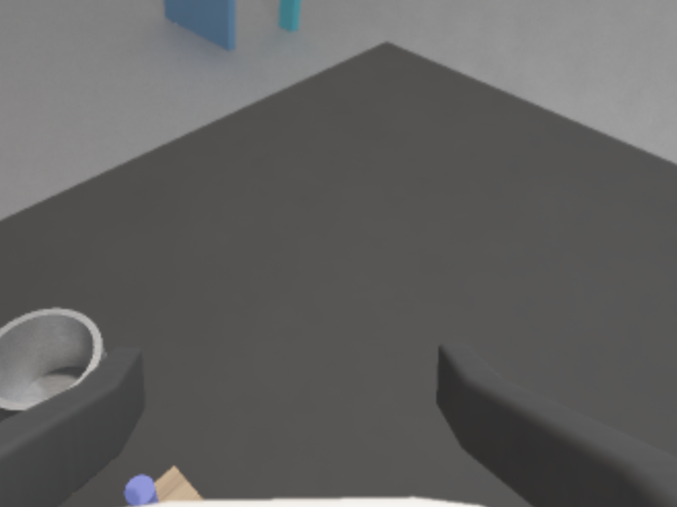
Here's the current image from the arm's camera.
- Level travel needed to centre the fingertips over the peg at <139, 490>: 46 mm
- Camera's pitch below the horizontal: 45°
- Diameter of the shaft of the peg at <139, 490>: 9 mm
